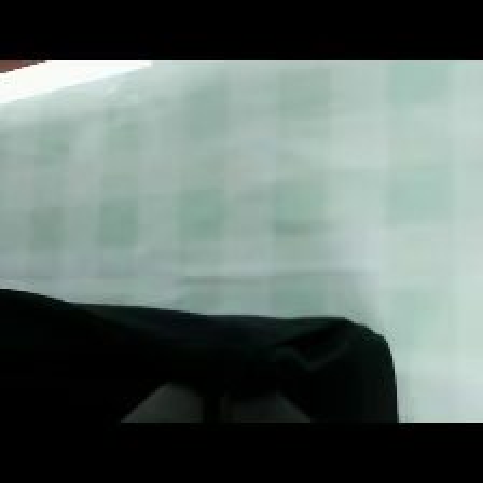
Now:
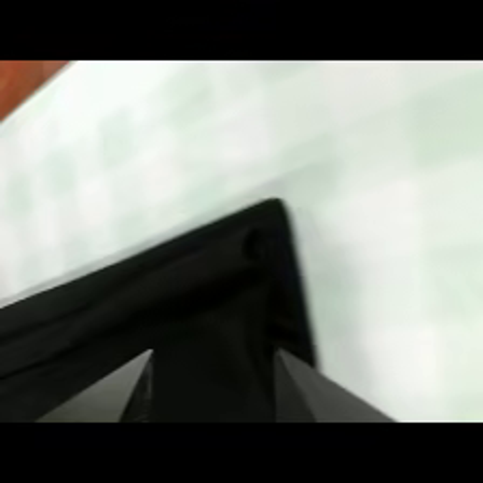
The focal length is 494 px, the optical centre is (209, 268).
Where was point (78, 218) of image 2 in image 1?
[133, 188]
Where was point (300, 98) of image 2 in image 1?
[432, 130]
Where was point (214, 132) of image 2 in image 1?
[329, 139]
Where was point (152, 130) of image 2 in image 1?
[255, 122]
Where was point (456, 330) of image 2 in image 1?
out of view
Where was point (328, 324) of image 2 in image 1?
[410, 337]
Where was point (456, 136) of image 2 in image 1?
out of view
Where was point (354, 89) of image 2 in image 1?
out of view
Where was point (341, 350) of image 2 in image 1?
[418, 363]
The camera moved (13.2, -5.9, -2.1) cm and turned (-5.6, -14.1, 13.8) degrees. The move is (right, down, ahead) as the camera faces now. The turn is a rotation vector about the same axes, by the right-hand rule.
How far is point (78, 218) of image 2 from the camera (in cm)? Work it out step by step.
In image 1: (133, 188)
Lens distortion: small
With the camera's turn undone = (133, 188) rotated by (5.6, 14.1, -13.8) degrees = (231, 145)
Parallax in x = 231 - 78 = 153 px
Pixels from centre = 231 - 209 = 22 px
Depth = (focal length × move right - pixels from centre × move ahead) / parallax = (494 × 13.2 - 22 × (-2.1)) / 153 = (6520.8 - (-46.2)) / 153 = 6567 / 153 = 42.9 cm
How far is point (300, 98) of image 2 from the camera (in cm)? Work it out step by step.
In image 1: (432, 130)
Lens distortion: small
With the camera's turn undone = (432, 130) rotated by (5.6, 14.1, -13.8) degrees = (556, -26)
Parallax in x = 556 - 300 = 256 px
Pixels from centre = 556 - 209 = 347 px
Depth = (focal length × move right - pixels from centre × move ahead) / parallax = (494 × 13.2 - 347 × (-2.1)) / 256 = (6520.8 - (-728.7)) / 256 = 7249.5 / 256 = 28.3 cm
